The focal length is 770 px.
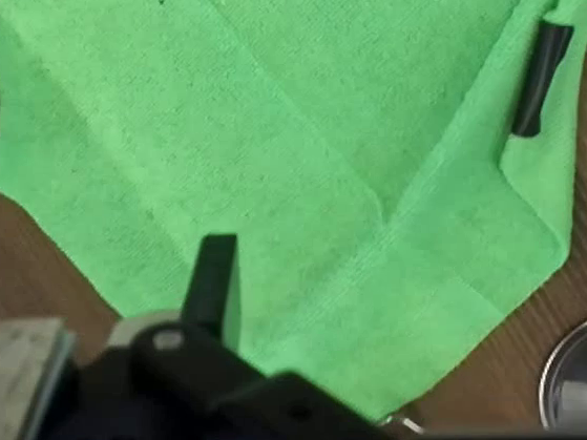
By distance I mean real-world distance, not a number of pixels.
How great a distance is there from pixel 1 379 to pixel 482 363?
0.294 metres

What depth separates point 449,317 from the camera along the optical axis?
36.1 cm

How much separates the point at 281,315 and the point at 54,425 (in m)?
0.271

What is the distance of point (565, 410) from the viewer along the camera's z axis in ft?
1.156

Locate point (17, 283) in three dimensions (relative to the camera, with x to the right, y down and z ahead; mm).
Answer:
(-144, 32, 411)

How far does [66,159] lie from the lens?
0.379 m

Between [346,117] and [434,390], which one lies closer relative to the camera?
[346,117]

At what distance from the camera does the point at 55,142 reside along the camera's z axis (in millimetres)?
377

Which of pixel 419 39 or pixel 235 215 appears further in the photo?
pixel 235 215

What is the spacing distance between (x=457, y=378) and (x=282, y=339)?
86 mm

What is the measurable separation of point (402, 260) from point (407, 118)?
6.6cm

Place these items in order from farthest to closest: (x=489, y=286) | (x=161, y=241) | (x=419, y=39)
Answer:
(x=161, y=241) → (x=489, y=286) → (x=419, y=39)

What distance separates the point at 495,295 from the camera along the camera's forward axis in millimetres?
351

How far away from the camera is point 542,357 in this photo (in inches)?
14.08

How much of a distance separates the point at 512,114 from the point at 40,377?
262 millimetres

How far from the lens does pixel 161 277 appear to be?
38.4 cm

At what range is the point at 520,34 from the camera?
31.4 centimetres

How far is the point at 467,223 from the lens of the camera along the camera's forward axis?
34.2 cm

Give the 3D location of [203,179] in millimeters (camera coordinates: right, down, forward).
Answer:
(-42, -20, 362)

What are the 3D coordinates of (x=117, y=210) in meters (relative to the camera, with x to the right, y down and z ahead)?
(-0.086, -0.005, 0.380)

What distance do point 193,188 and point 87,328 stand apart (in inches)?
3.99

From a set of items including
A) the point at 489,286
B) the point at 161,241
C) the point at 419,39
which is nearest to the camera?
the point at 419,39

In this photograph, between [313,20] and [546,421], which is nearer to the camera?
[313,20]
